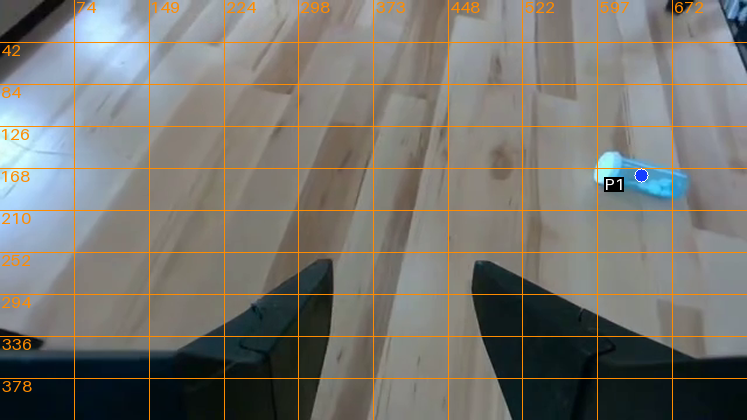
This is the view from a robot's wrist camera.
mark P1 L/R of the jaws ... right
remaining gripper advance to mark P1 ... 196 millimeters
